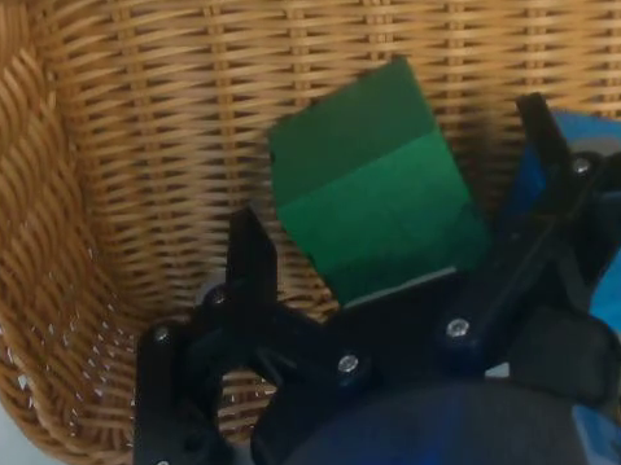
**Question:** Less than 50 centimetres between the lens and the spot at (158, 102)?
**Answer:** Yes

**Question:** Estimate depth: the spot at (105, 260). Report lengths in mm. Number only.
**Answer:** 286

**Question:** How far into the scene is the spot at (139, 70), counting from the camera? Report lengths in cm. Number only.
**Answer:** 24.9

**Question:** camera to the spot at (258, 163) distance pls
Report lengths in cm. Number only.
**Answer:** 26.9

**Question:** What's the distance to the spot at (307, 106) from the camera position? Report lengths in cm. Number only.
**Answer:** 25.6

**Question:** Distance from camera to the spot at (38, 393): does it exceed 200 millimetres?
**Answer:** Yes

